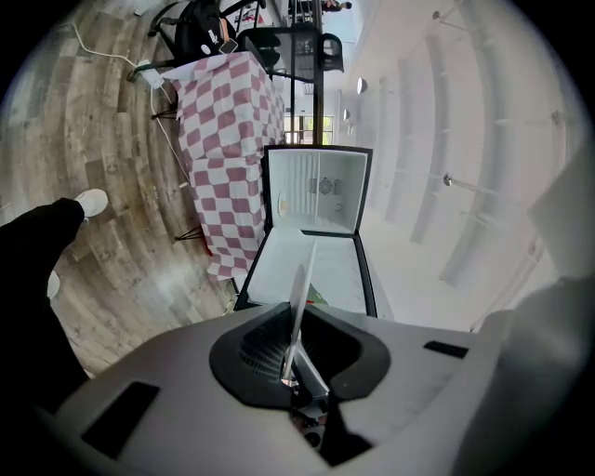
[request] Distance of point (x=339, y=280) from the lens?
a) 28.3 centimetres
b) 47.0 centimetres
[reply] b
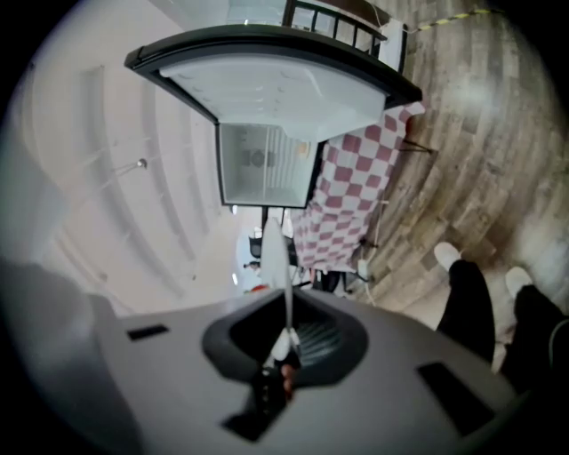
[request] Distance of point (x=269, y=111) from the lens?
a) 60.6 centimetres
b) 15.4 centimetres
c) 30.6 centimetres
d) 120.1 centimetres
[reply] c
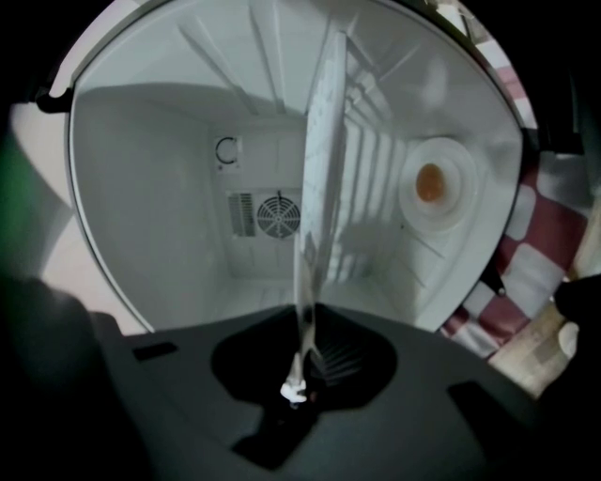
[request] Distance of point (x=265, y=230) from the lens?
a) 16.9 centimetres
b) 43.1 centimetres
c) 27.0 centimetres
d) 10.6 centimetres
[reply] c
